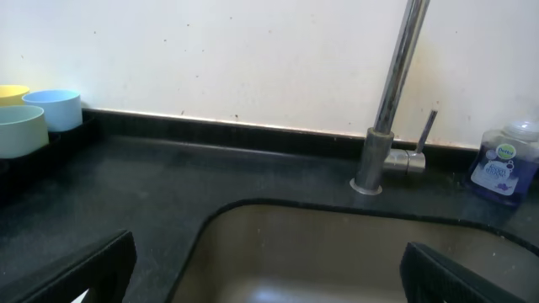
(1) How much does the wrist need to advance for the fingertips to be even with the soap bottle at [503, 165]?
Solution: 26.1 cm
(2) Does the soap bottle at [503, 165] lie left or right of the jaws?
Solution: Right
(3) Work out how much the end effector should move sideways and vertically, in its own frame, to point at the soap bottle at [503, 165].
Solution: Right: 32.3 cm, down: 12.1 cm
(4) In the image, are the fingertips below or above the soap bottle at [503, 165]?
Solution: Below
